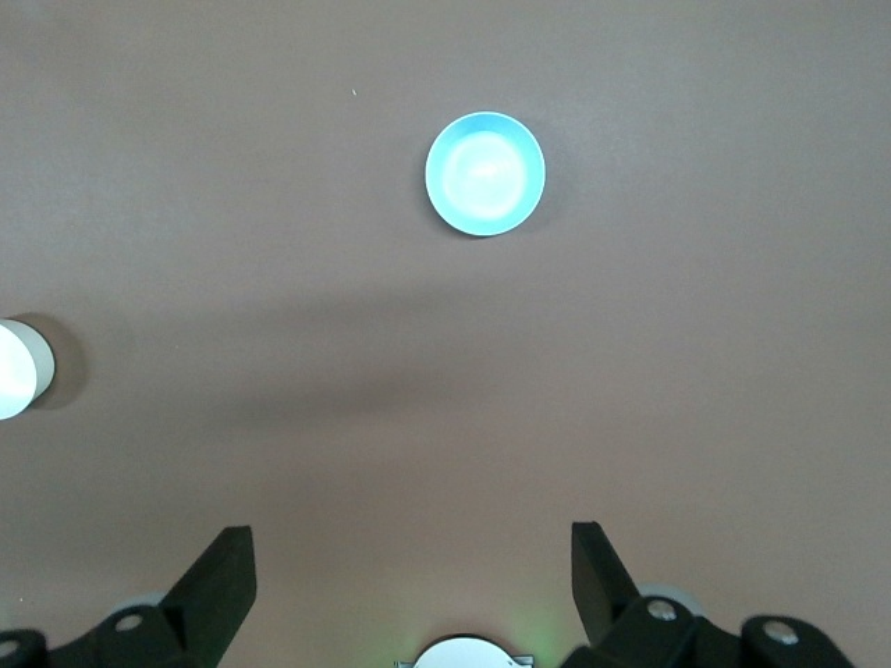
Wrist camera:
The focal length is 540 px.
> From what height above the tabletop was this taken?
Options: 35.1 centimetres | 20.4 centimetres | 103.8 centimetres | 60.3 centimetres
60.3 centimetres
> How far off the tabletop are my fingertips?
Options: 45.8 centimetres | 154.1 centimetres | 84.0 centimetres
45.8 centimetres
